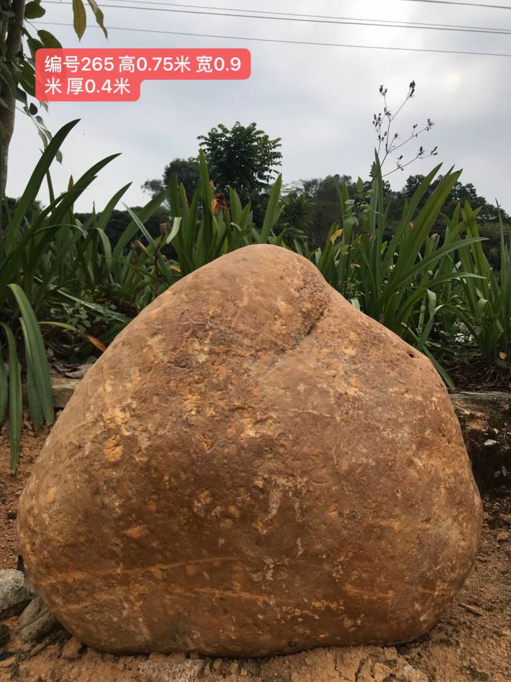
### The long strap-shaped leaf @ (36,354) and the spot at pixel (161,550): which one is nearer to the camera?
the spot at pixel (161,550)

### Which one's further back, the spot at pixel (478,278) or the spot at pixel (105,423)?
the spot at pixel (478,278)

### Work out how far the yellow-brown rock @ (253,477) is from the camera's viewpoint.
~4.4 feet

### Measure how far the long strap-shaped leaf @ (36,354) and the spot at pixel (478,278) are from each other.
~4.3 feet

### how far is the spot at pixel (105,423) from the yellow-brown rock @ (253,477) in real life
~0.9 feet

